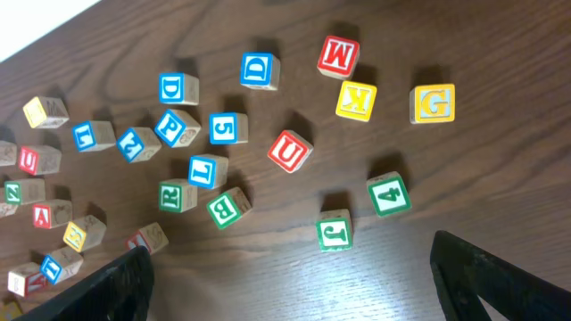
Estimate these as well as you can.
Operator: To keep a tool well away from the yellow cube @ (358,94), on which side of the yellow-topped cube @ (45,110) should it wait, right or left in the image?
Robot: Left
Operator: Would pushing the yellow cube @ (358,94) to the left, as seen from the camera, move it toward the yellow-topped cube @ (45,110)?
Robot: Yes
